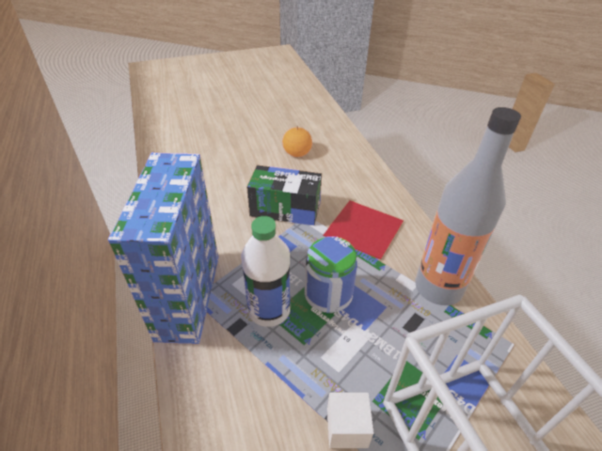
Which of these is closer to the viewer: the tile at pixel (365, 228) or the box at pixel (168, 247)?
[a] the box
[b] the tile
a
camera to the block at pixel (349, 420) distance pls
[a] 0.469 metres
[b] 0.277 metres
a
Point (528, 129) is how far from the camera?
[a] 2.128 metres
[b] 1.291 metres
a
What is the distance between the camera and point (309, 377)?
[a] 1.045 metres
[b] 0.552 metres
b
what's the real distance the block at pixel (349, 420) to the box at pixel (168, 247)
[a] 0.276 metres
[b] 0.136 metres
a
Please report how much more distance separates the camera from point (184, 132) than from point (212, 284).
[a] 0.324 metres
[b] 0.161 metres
a
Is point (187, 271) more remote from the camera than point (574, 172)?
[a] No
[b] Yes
a
